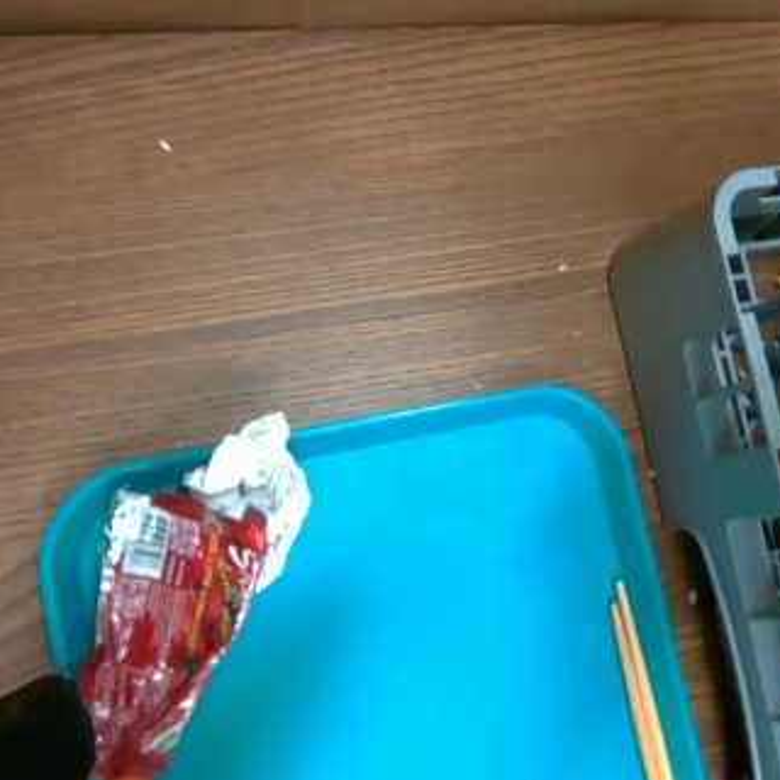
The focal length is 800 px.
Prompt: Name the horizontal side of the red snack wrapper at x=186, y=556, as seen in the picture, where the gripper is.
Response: right

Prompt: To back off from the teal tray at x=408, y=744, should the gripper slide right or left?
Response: right

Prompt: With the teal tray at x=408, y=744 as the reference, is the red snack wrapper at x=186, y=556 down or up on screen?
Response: up

